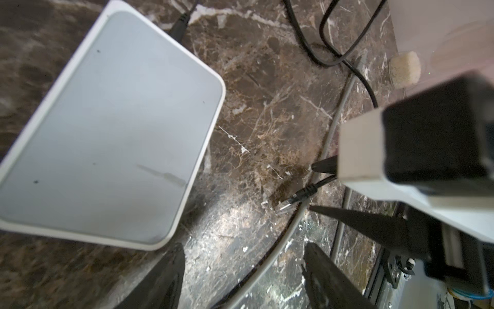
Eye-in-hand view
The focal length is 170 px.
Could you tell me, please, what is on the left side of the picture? A flat, pale grey panel with a white rim and rounded corners
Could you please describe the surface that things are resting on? It is a brown, marble-patterned surface with pale veins.
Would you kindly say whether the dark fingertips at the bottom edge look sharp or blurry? Somewhat blurry
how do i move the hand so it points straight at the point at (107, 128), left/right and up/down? 62mm to the left, 62mm up
